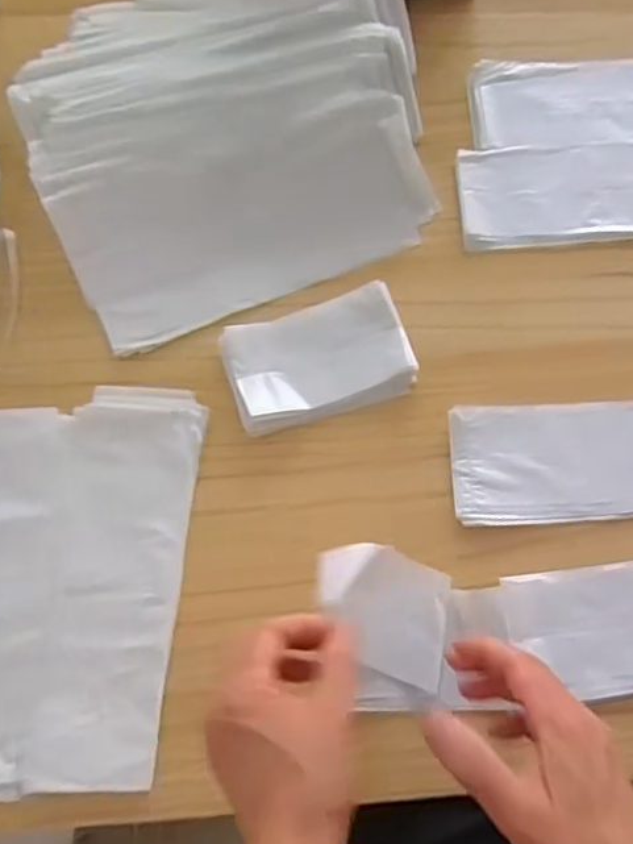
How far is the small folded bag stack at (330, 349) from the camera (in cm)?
55.4
